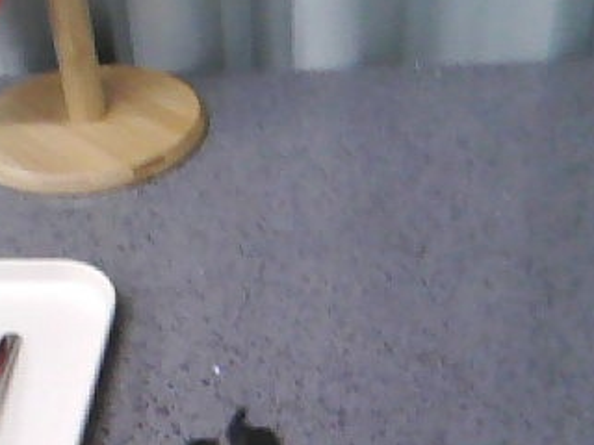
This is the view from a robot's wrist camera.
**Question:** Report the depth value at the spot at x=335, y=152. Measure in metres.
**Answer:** Around 0.561 m.

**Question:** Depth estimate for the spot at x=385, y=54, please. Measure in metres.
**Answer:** Around 0.658 m.

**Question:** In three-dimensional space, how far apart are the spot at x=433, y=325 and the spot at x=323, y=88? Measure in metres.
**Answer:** Around 0.247 m.

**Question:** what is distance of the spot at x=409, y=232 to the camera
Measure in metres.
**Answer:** Around 0.492 m.

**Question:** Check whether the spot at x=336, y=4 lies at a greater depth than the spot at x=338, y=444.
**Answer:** Yes.

